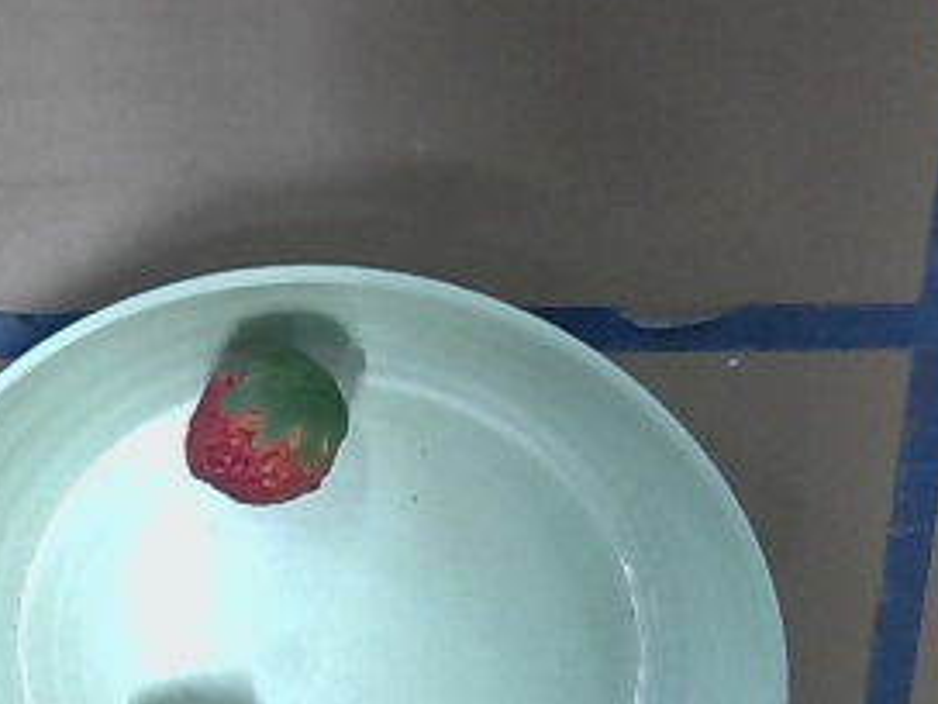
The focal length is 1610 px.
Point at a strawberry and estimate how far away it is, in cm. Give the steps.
Position in the image: (270, 419)
Edges: (232, 498), (305, 353)
Apparent span = sqrt((305 - 232)**2 + (498 - 353)**2) = 162 px
Actual span ~ 3.2 cm
Distance = focal length * actual span / apparent span = 1610 * 3.2 / 162 = 31.8 cm
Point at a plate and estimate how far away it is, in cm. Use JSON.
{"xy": [494, 660], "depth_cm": 35.5}
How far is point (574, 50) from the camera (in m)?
0.308
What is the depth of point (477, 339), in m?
0.314
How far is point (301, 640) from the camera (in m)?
0.357
